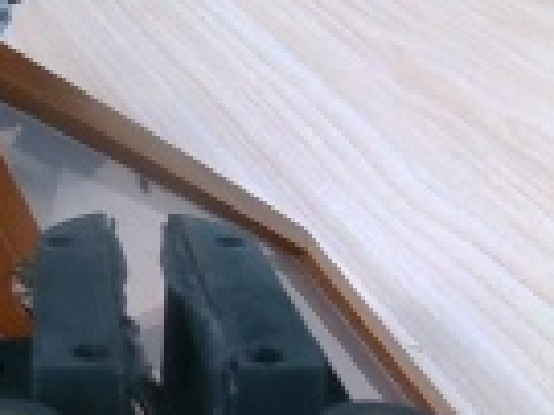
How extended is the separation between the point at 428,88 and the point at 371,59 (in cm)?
3.5

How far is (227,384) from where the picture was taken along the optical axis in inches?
3.09

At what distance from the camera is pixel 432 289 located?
1.239ft

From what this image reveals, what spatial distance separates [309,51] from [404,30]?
4.8 centimetres

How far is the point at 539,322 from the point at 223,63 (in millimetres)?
207

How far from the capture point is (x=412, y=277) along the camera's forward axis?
383mm

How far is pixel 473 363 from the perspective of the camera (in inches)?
13.96

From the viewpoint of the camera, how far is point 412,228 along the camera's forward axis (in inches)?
15.69

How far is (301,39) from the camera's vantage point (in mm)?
488

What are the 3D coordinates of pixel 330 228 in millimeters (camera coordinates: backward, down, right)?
(-402, 9, 21)

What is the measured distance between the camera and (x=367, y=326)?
1.105 ft

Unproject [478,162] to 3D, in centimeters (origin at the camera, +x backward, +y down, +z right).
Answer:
(-42.1, -1.9, 8.4)

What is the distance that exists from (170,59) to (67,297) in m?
0.41

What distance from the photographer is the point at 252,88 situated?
466mm

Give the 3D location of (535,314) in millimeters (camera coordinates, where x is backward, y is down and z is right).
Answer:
(-368, 41, 94)

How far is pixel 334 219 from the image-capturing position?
40.5cm
